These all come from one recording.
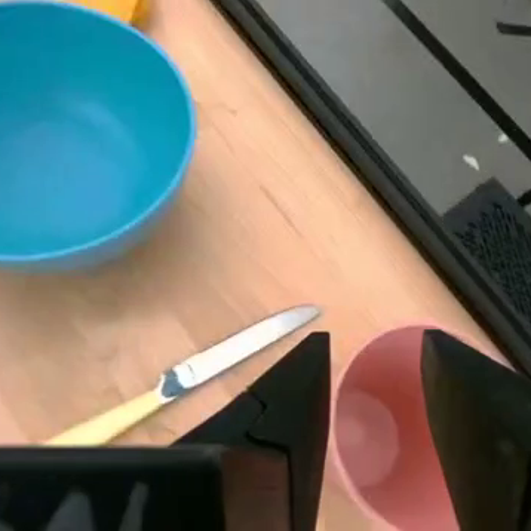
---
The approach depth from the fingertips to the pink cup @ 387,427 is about 134 millimetres.
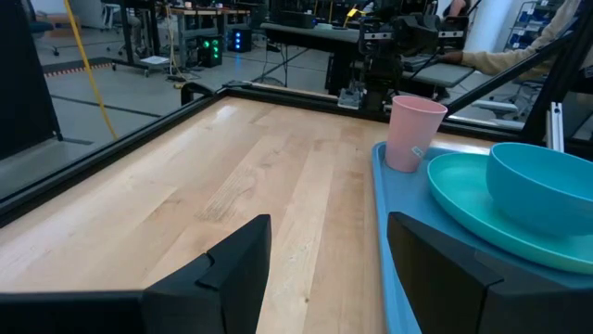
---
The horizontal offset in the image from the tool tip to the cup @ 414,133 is 168 millimetres right.
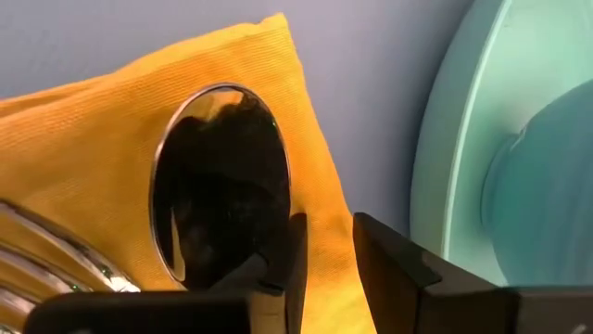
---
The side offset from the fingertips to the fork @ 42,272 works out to 74 millimetres left.
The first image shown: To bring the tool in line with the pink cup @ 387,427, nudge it right.
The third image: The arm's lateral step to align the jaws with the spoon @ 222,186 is 34 millimetres left.
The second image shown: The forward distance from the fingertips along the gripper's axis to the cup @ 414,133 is 361 millimetres.
